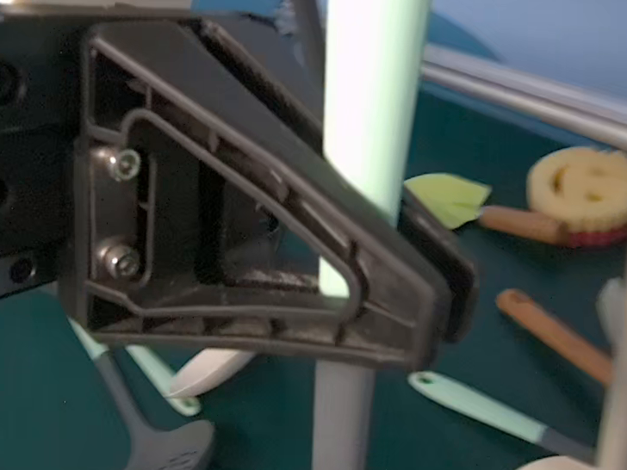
Seen from the camera, which is farther off, the spot at pixel <113, 256> or the spot at pixel <43, 431>?
Answer: spot at pixel <43, 431>
Distance of the spot at pixel <178, 23> from the lens? Report lengths in cm. Digits only.
Answer: 12.4
please estimate depth for the spot at pixel <148, 34>
Report lengths in cm. Digits only.
Answer: 11.6
Compared with the spot at pixel <483, 398>, is the spot at pixel <270, 318> farther from the camera? Answer yes or no.
Answer: no
Depth to the spot at pixel <58, 36>, please. Report lengths in cm. Digits only.
Answer: 11.0
